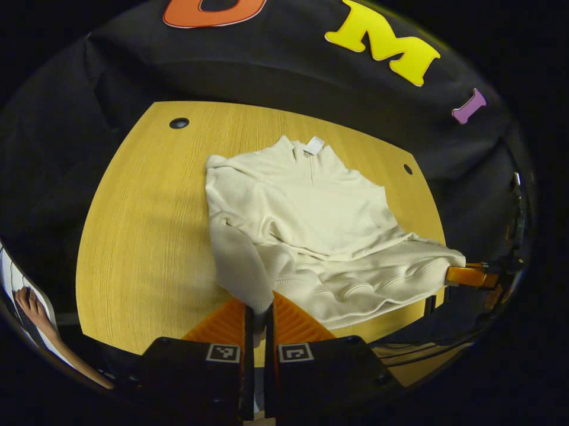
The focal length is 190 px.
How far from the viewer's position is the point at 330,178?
1.209 feet

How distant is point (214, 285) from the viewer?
22.5 centimetres

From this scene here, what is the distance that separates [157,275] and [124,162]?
0.27 meters

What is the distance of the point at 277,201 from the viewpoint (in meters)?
0.29

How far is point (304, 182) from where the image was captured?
34.1 cm

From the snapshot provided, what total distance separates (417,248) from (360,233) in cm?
13.0

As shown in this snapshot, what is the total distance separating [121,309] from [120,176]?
27.4 centimetres

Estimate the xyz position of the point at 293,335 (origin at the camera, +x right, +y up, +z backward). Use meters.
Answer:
(0.007, -0.075, -0.083)

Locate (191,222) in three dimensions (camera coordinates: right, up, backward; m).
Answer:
(-0.138, -0.016, -0.258)

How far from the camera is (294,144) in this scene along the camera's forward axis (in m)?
0.39

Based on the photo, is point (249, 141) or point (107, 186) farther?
point (249, 141)

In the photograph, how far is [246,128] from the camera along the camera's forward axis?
392mm

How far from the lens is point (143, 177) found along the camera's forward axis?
268 millimetres

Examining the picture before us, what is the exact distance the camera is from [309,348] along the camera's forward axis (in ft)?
0.21

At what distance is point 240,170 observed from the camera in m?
0.29

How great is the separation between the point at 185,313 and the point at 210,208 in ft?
0.58

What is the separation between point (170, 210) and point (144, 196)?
62 millimetres

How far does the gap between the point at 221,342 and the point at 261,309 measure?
0.05m

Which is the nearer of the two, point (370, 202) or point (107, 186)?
point (107, 186)

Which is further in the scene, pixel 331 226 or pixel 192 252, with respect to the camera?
pixel 331 226

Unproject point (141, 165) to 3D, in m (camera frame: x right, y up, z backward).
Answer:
(-0.268, 0.106, -0.277)

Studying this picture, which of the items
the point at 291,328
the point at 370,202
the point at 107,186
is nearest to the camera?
the point at 291,328

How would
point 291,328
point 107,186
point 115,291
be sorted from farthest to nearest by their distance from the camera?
point 107,186 → point 115,291 → point 291,328
